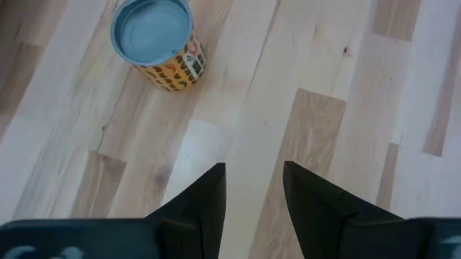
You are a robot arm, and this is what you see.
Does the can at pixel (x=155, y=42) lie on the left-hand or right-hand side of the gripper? Easy: left.
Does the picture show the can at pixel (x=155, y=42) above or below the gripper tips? The can at pixel (x=155, y=42) appears above the gripper tips in the picture.
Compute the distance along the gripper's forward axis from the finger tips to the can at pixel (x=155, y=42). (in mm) It's 98 mm.
